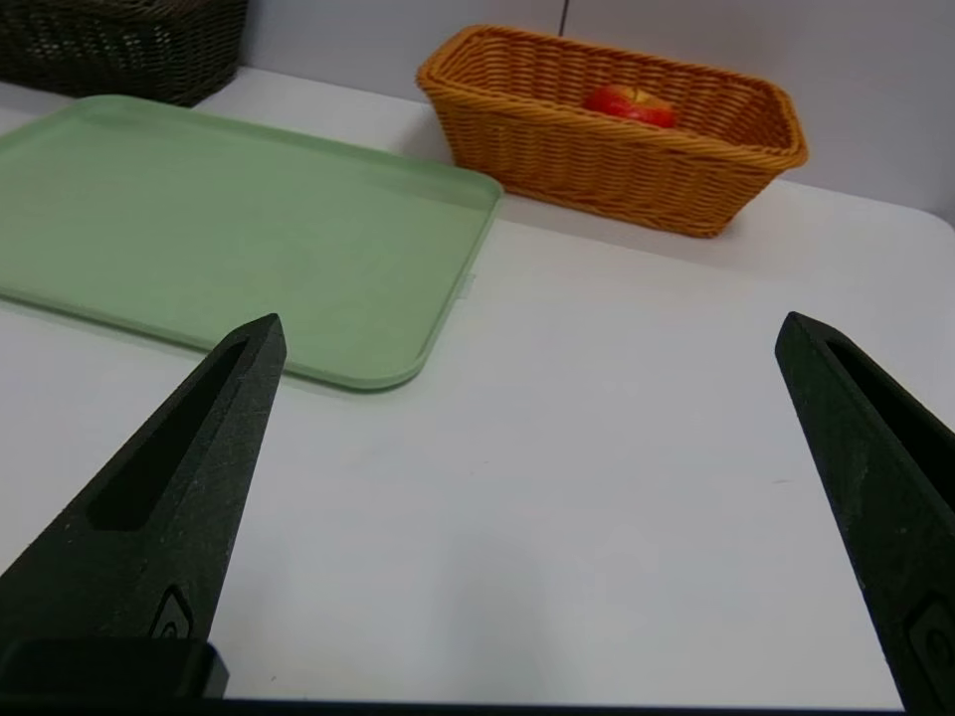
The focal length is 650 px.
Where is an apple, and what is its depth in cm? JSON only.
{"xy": [629, 102], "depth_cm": 49.8}
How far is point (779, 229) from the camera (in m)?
0.54
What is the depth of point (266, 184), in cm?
49.7
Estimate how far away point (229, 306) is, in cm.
38.4
